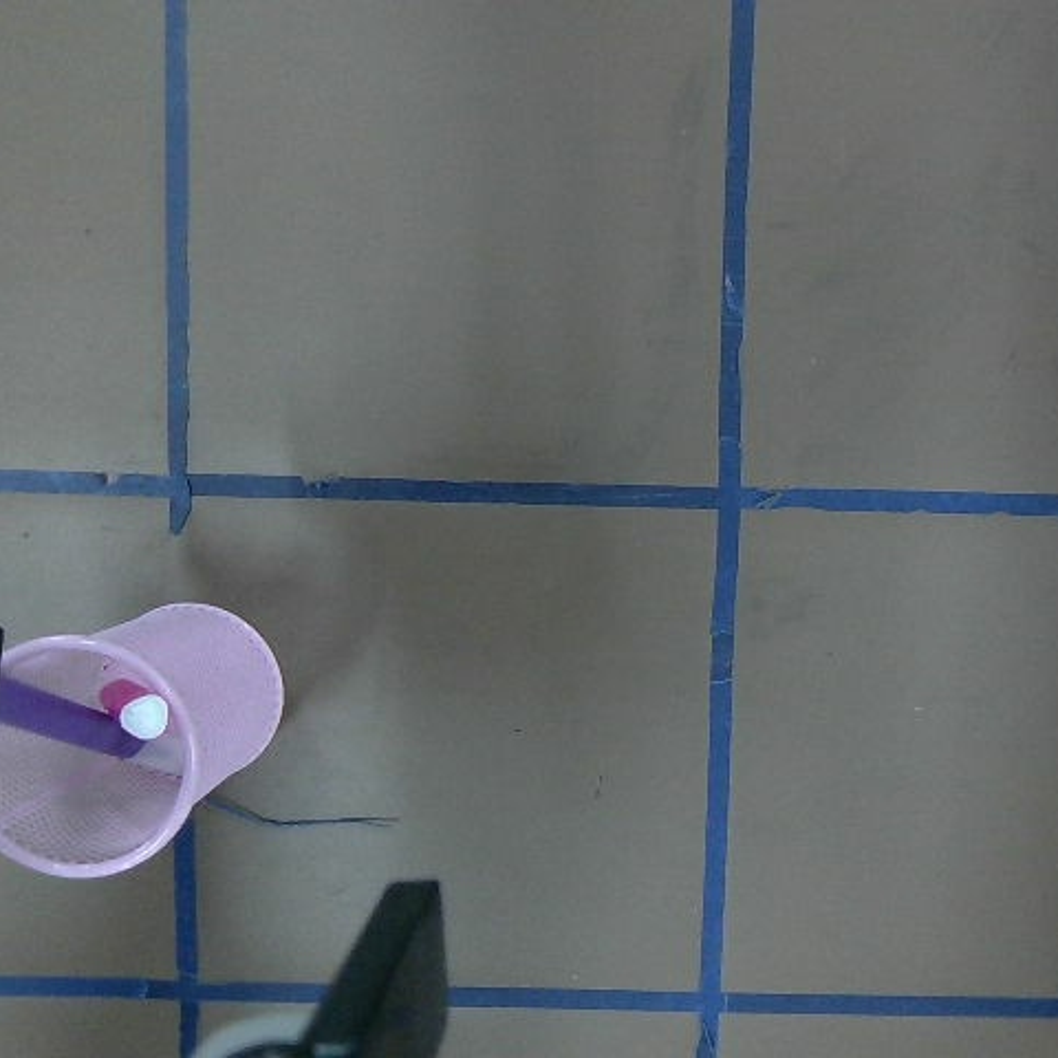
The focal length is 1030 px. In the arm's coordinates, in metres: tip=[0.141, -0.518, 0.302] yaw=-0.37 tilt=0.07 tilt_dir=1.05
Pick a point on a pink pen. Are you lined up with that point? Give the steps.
Pink pen: pixel (131, 704)
Going straight down, the gripper lands at: (694, 630)
Gap right in the image ~ -0.219 m
Gap up in the image ~ -0.013 m
Image right, in the arm's axes = (cos(yaw), sin(yaw)) = (cos(-0.37), sin(-0.37)) = (0.932, -0.362)
Image up, in the arm's axes = (-sin(yaw), cos(yaw)) = (0.362, 0.932)
Move = gap right * image right + gap up * image up = -0.219 * (0.932, -0.362) + (-0.013) * (0.362, 0.932) = (-0.209, 0.067) m
Goal = tip + move = (0.141, -0.518) + (-0.209, 0.067) = (-0.068, -0.451) m
Distance to move = sqrt((-0.209)**2 + 0.067**2) = 0.219 m
Lined up (within 0.02 m)? 0.219 >= 0.02, so no
